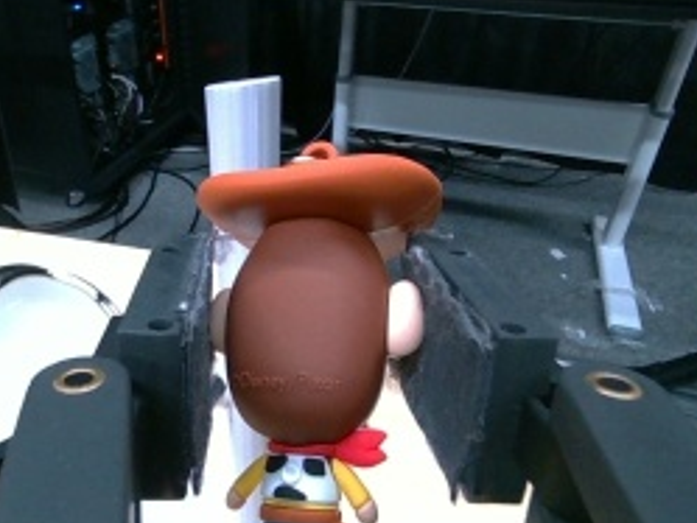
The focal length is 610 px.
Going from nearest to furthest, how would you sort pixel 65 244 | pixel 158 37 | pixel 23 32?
pixel 65 244, pixel 23 32, pixel 158 37

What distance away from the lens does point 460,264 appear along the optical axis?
91 millimetres

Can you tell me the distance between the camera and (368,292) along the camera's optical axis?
0.264 feet

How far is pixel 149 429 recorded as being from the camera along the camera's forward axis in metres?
0.07

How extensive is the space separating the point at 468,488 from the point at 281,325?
1.25 inches

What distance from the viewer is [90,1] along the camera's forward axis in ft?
5.48

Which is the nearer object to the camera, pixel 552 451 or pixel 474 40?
pixel 552 451

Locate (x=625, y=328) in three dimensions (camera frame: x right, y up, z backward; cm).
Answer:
(58.0, -14.4, -139.5)

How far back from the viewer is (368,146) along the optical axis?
2133 mm

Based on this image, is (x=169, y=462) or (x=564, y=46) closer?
(x=169, y=462)

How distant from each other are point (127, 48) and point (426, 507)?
6.002 ft

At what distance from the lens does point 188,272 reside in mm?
85

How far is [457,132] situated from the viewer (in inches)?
64.61

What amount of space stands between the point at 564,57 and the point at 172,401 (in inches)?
77.09

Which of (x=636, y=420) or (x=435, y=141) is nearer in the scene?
(x=636, y=420)

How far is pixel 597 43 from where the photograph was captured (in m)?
1.80

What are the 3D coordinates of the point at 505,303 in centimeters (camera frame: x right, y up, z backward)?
(1.9, -0.5, -8.1)

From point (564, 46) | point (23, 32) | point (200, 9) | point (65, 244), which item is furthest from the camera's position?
point (564, 46)

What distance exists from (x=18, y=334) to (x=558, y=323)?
130.5cm

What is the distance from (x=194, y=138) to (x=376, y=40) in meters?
0.70

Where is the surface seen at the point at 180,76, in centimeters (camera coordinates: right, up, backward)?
(-56.3, 61.9, -197.6)

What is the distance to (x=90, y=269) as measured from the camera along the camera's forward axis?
1.654ft

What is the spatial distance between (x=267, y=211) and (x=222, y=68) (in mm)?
1637
